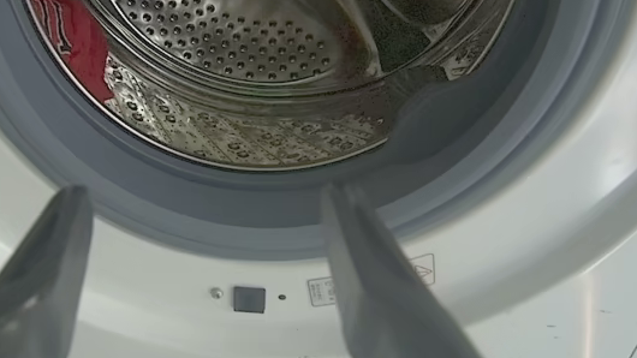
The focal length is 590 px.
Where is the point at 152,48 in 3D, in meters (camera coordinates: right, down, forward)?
(-0.211, -0.166, 0.727)

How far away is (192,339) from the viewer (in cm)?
41.4

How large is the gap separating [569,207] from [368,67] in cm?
41.9

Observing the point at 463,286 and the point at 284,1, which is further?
the point at 284,1

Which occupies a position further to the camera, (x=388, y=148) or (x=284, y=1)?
(x=284, y=1)

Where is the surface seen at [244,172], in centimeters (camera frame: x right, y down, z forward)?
(-5.3, -0.5, 41.7)

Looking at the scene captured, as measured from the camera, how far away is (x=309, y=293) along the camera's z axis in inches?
16.02

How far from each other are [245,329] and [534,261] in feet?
0.633

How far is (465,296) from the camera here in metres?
0.400

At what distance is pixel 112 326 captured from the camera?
399 mm

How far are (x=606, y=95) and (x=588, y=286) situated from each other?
4.65 inches

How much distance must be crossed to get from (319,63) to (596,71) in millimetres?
463

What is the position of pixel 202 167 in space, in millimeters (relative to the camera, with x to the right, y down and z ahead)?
(-83, -8, 412)

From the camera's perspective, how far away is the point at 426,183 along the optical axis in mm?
360

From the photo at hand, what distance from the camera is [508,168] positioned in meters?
0.353

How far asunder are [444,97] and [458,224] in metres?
0.077

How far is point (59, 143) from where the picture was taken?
13.28 inches

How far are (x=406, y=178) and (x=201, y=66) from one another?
45.4 cm

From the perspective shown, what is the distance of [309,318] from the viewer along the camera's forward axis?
418 millimetres

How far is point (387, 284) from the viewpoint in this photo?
0.089 m
